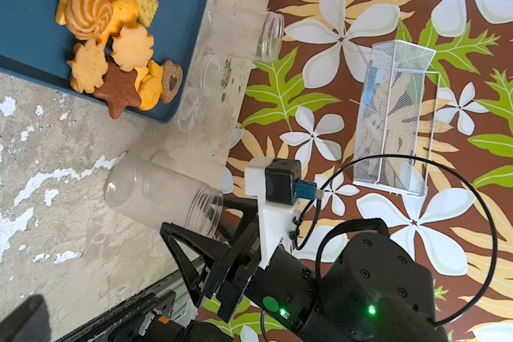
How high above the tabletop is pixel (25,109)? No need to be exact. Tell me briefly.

Its height is 0 cm.

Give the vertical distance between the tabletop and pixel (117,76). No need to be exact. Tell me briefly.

It's 2 cm up.

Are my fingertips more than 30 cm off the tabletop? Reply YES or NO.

NO

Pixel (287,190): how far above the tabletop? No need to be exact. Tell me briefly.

Its height is 20 cm.

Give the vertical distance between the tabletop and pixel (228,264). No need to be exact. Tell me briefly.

Its height is 16 cm.

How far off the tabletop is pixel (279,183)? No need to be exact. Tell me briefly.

Its height is 19 cm.

